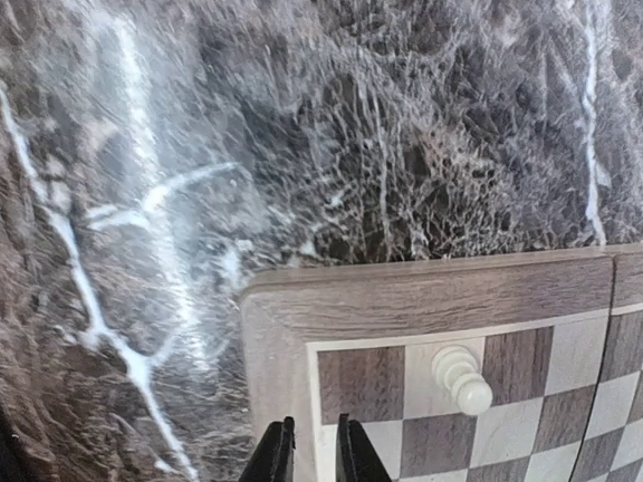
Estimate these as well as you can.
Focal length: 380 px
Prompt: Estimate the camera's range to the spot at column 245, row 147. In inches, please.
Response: 5.5 in

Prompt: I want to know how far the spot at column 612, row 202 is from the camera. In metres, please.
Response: 0.142 m

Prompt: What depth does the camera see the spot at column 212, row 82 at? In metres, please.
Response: 0.136 m

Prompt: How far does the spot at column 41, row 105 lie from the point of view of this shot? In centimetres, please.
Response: 13.6 cm

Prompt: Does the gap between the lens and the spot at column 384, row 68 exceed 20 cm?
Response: no

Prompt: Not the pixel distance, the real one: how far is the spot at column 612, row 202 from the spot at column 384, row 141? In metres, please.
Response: 0.113 m

